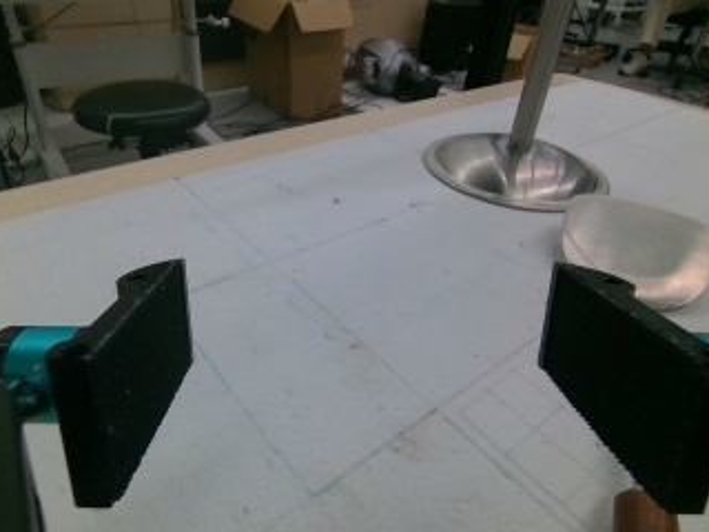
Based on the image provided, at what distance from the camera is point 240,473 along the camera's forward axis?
173 millimetres

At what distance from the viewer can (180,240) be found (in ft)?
0.958

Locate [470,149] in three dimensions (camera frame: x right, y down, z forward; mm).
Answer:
(101, -102, 432)

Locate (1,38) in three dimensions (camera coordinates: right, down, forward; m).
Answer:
(-1.550, -0.998, 1.985)

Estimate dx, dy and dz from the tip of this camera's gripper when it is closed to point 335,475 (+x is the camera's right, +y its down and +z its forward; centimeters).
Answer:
(-0.8, 7.0, 6.3)

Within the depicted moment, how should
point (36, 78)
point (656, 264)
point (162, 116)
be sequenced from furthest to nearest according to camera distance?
point (36, 78) → point (162, 116) → point (656, 264)

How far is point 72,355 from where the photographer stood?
63mm

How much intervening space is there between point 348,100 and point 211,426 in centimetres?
247.1

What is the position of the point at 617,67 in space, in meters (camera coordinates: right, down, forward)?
(1.791, -1.360, 3.416)

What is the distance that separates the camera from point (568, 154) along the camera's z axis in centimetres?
43.8

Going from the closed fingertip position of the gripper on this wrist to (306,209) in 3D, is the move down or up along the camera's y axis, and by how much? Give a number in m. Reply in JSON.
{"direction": "up", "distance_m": 0.047}

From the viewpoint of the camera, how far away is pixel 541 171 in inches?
15.90

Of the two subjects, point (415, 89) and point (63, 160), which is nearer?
point (63, 160)

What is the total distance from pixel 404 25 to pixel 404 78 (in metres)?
0.449

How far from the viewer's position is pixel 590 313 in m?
0.091

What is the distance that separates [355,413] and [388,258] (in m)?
0.118

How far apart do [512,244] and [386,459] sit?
188 millimetres

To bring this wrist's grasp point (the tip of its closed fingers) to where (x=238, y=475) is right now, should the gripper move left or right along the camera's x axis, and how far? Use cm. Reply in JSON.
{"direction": "left", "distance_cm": 4.4}

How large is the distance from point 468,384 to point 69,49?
6.276 ft

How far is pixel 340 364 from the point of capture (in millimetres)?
222

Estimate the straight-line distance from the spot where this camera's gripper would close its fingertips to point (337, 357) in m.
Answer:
0.117

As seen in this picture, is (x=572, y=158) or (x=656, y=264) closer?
(x=656, y=264)

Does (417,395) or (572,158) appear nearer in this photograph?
(417,395)

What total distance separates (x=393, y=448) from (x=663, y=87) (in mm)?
3767

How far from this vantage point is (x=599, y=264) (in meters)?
0.308

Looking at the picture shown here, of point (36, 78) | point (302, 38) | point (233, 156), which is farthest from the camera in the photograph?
point (302, 38)

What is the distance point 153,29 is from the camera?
203.7 cm
